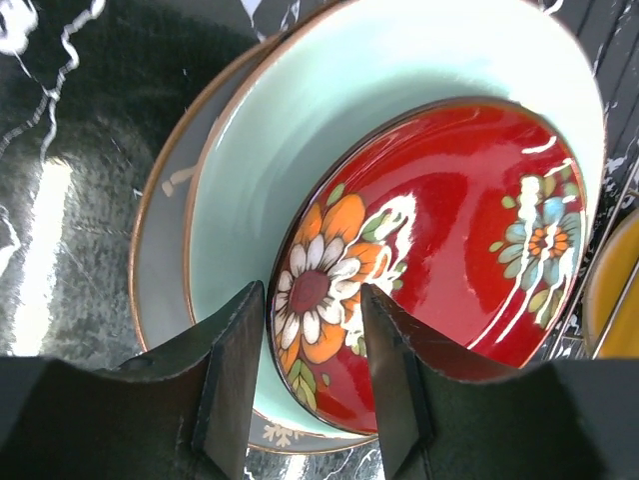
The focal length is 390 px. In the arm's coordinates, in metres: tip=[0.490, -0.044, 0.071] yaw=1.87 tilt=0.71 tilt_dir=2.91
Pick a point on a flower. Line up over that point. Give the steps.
Flower: pixel (316, 302)
Going straight down, the gripper lands at: (310, 289)
Offset right in the image ≈ 0.003 m
Offset up in the image ≈ -0.006 m
Image right, in the arm's axes = (cos(yaw), sin(yaw)) = (cos(1.87), sin(1.87)) = (-0.295, 0.956)
Image up, in the arm's axes = (-sin(yaw), cos(yaw)) = (-0.956, -0.295)
Move = offset right × image right + offset up × image up = 0.003 × (-0.295, 0.956) + (-0.006) × (-0.956, -0.295) = (0.005, 0.005) m
Target = tip + move = (0.490, -0.044) + (0.005, 0.005) = (0.495, -0.039) m
Distance to move = √(0.005² + 0.005²) = 0.007 m
Lined up before the move (within 0.02 m)? 0.007 < 0.02, so yes
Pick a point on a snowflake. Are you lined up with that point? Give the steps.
Snowflake: pixel (281, 435)
Going straight down, the gripper lands at: (310, 289)
Offset right in the image ≈ -0.006 m
Offset up in the image ≈ -0.086 m
Image right, in the arm's axes = (cos(yaw), sin(yaw)) = (cos(1.87), sin(1.87)) = (-0.295, 0.956)
Image up, in the arm's axes = (-sin(yaw), cos(yaw)) = (-0.956, -0.295)
Move = offset right × image right + offset up × image up = -0.006 × (-0.295, 0.956) + (-0.086) × (-0.956, -0.295) = (0.084, 0.020) m
Target = tip + move = (0.490, -0.044) + (0.084, 0.020) = (0.574, -0.024) m
Distance to move = √(0.084² + 0.020²) = 0.086 m
Lined up (within 0.02 m)? 0.086 ≥ 0.02, so no
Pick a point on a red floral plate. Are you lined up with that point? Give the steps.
Red floral plate: pixel (453, 210)
Going straight down, the gripper lands at: (310, 289)
Offset right in the image ≈ 0.066 m
Offset up in the image ≈ 0.028 m
Image right, in the arm's axes = (cos(yaw), sin(yaw)) = (cos(1.87), sin(1.87)) = (-0.295, 0.956)
Image up, in the arm's axes = (-sin(yaw), cos(yaw)) = (-0.956, -0.295)
Move = offset right × image right + offset up × image up = 0.066 × (-0.295, 0.956) + 0.028 × (-0.956, -0.295) = (-0.046, 0.055) m
Target = tip + move = (0.490, -0.044) + (-0.046, 0.055) = (0.444, 0.011) m
Distance to move = √((-0.046)² + 0.055²) = 0.072 m
Lined up (within 0.02 m)? 0.072 ≥ 0.02, so no
